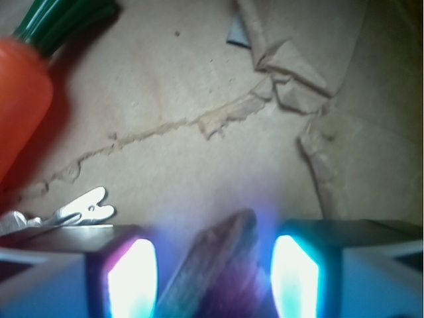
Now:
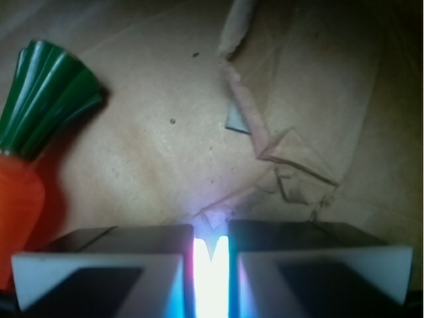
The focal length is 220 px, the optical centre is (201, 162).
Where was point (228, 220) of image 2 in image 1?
[222, 128]
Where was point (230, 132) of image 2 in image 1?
[230, 46]
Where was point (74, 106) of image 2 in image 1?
[87, 10]
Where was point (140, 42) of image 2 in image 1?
out of view
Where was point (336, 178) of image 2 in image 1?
[329, 89]
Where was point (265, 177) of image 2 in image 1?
[262, 84]
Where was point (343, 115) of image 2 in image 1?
[338, 36]
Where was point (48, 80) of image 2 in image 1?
out of view
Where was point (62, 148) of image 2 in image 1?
[71, 58]
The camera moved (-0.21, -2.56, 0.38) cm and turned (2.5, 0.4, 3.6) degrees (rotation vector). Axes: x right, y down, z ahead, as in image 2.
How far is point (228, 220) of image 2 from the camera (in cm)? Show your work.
Same point in image 1: (222, 128)
Lens distortion: small
Without the rotation = (222, 128) rotated by (-2.5, -0.4, -3.6) degrees = (218, 137)
Parallax in y = 137 − 220 = -83 px
Pixels from centre = 137 − 162 = -25 px
Depth = (focal length × move down − pixels from centre × move ahead) ÷ parallax = (220 × (-2.56) − (-25) × 0.38) ÷ (-83) = (-563.2 − (-9.5)) ÷ (-83) = -553.7 ÷ (-83) = 6.7 cm
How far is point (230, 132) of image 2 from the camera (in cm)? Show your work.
Same point in image 1: (230, 46)
Lens distortion: small
Without the rotation = (230, 46) rotated by (-2.5, -0.4, -3.6) degrees = (221, 57)
Parallax in y = 57 − 132 = -75 px
Pixels from centre = 57 − 162 = -105 px
Depth = (focal length × move down − pixels from centre × move ahead) ÷ parallax = (220 × (-2.56) − (-105) × 0.38) ÷ (-75) = (-563.2 − (-39.9)) ÷ (-75) = -523.3 ÷ (-75) = 7.0 cm
